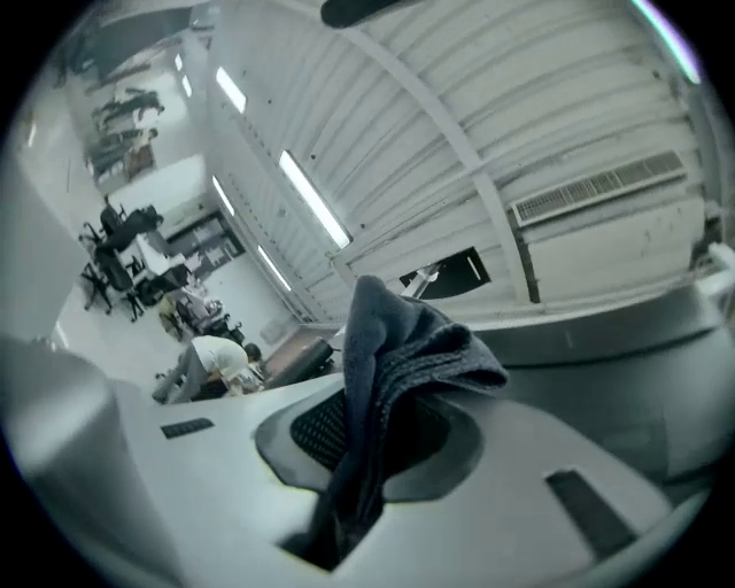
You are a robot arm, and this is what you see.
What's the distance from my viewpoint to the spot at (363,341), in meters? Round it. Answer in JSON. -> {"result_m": 0.08}
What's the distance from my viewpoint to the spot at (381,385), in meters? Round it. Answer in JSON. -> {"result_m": 0.08}
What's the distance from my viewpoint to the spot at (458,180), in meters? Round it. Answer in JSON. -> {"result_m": 0.94}
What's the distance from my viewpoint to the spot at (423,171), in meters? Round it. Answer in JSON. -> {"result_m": 1.21}
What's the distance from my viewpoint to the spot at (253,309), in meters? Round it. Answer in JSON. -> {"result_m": 4.47}
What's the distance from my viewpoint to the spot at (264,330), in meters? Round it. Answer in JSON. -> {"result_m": 4.59}
